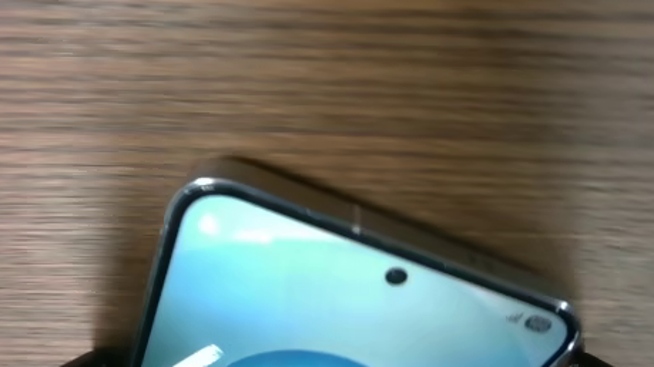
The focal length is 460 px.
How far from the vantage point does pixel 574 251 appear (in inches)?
2.94

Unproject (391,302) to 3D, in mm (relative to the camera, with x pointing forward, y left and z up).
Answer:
(77, -11, -20)

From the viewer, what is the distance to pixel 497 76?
6.1cm

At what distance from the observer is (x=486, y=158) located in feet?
0.220

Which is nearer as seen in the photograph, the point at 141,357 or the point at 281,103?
the point at 281,103

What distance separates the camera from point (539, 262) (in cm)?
7.6

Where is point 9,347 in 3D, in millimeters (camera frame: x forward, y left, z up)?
(93, 64, -33)

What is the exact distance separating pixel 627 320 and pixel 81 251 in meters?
0.099

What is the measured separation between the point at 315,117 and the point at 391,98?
0.011m

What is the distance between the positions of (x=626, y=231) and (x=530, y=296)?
0.019m

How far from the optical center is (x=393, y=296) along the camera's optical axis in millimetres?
76

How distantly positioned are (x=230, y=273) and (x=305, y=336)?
0.74 inches

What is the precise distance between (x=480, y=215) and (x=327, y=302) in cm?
2.9

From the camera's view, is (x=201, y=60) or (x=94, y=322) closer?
(x=201, y=60)

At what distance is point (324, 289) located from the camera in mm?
76

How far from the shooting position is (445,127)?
6.5cm

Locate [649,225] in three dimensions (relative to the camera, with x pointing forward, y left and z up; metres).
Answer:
(0.072, -0.052, -0.007)

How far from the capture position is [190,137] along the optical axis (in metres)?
0.068

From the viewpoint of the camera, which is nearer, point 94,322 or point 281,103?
point 281,103

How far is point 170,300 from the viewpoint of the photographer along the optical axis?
0.258ft

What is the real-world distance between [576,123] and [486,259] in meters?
0.026
